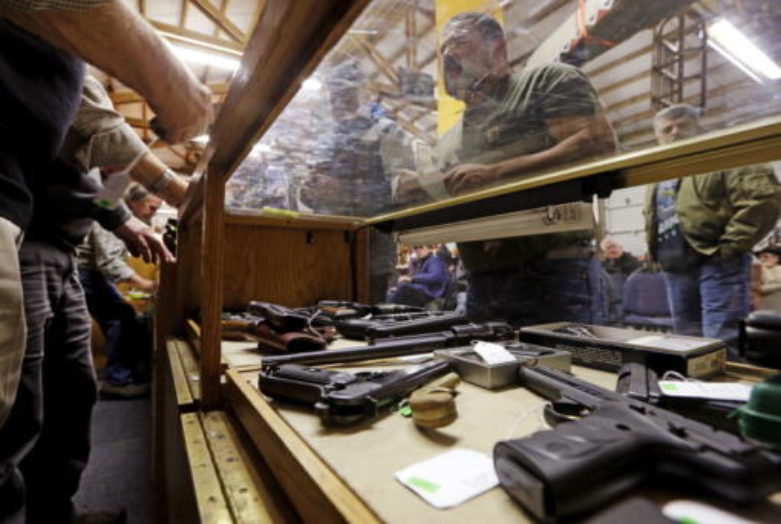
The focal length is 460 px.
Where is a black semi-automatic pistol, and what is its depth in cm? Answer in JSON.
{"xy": [345, 389], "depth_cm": 43.8}
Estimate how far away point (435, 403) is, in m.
0.39
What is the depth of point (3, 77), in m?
0.46
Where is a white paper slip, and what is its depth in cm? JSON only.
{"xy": [450, 477], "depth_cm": 32.3}
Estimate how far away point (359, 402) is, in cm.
41.2
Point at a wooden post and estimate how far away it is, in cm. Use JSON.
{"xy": [210, 288], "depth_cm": 57.0}
